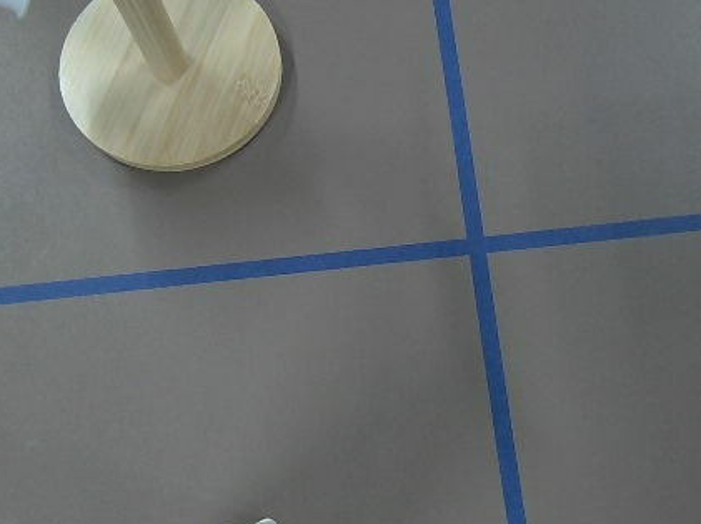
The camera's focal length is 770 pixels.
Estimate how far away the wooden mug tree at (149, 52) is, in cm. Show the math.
Actual size: about 12.8 cm
Edge pixels: (65, 40), (280, 72)
Size in the image = sqrt((280 - 65)^2 + (72 - 40)^2) = 217 px
Depth = focal length * actual size / size in the image = 770 * 12.8 / 217 = 45.4 cm
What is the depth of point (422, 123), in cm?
46.0
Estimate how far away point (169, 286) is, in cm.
43.4
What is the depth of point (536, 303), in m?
0.44
